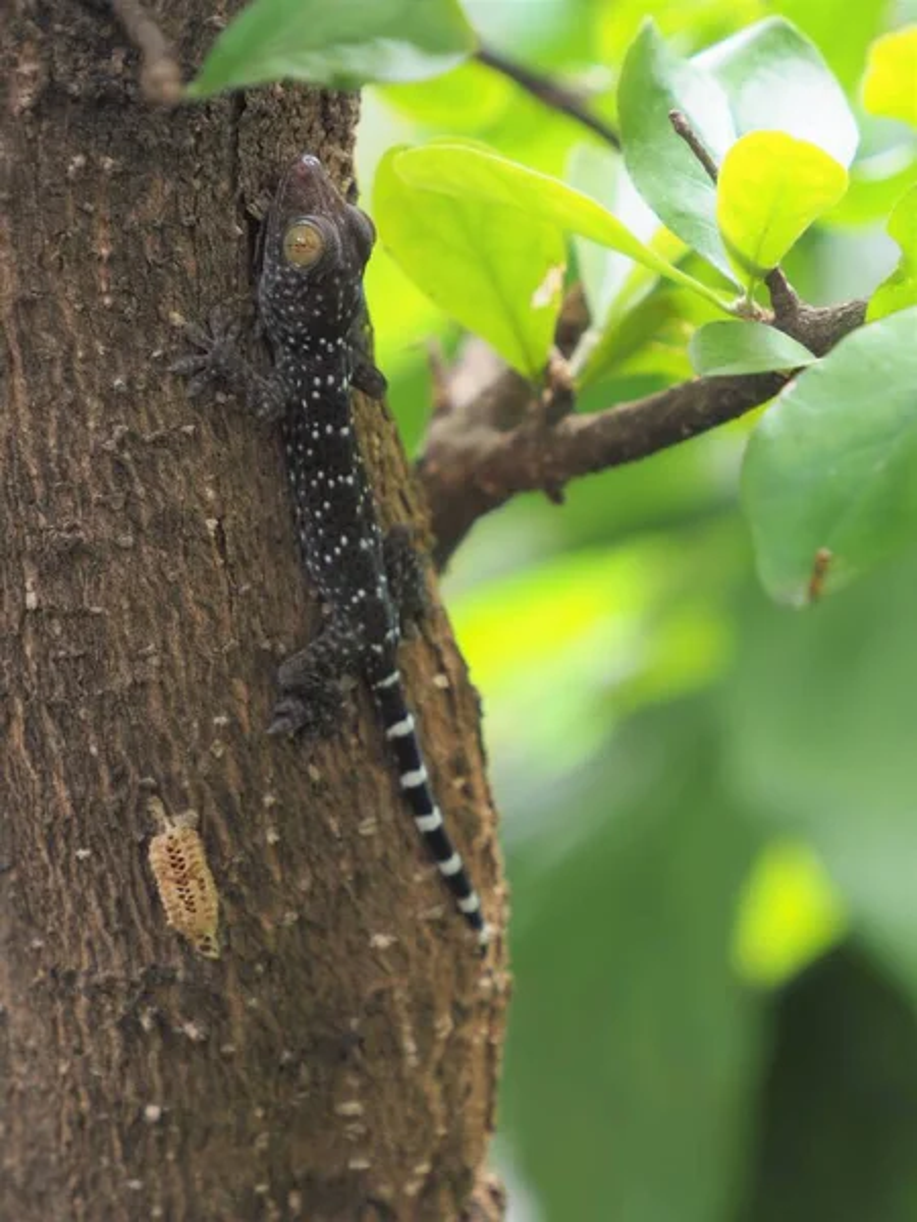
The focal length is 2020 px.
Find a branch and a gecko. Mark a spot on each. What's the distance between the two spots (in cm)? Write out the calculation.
Branch: pixel (573, 447), depth ≈ 30.4 cm
Gecko: pixel (333, 483), depth ≈ 28.1 cm
Difference across the image ≈ 3.6 cm
Depth difference = 30.4 - 28.1 = 2.3 cm
Straight-line distance = √(difference across the image² + depth difference²) = √(3.6² + 2.3²) = 4.3 cm
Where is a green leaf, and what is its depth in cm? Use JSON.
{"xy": [532, 200], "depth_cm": 24.1}
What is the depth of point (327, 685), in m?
0.268
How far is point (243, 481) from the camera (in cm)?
26.2
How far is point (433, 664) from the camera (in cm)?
29.2
